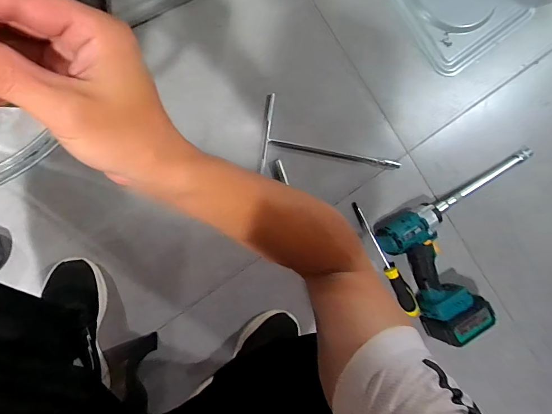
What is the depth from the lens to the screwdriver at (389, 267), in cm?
70.6
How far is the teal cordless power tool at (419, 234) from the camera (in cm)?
70.3
